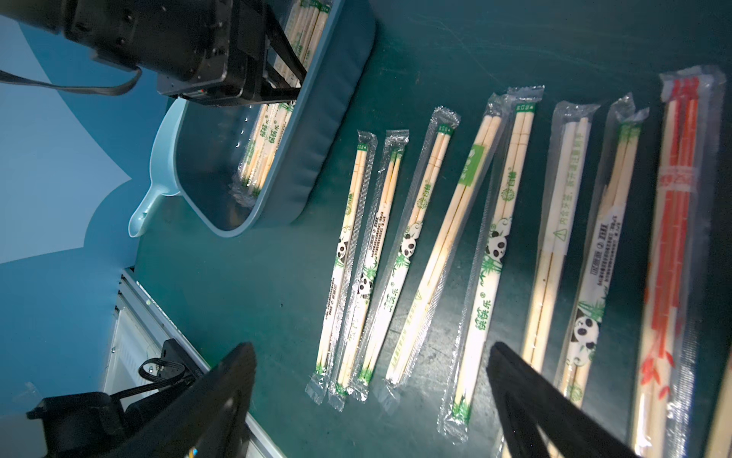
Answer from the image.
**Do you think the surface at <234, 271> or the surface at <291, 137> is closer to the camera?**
surface at <291, 137>

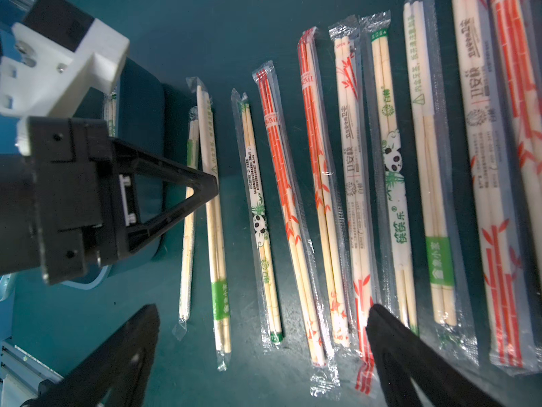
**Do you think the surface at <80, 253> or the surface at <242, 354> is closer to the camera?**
surface at <80, 253>

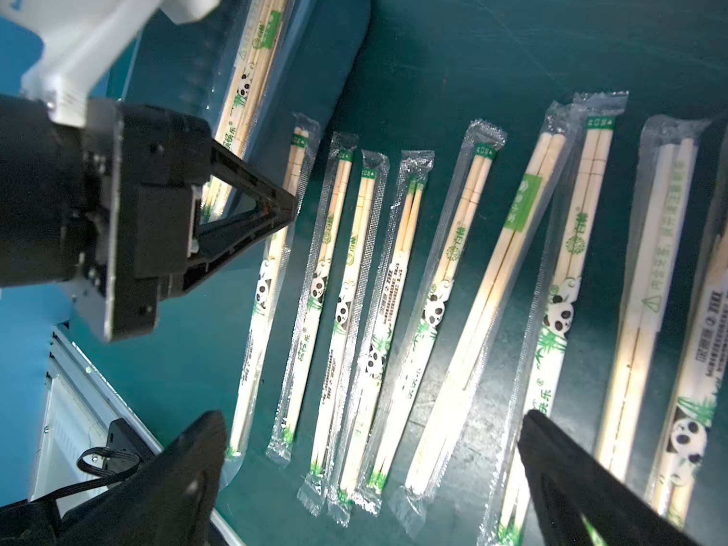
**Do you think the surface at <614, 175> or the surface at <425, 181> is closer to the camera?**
surface at <614, 175>

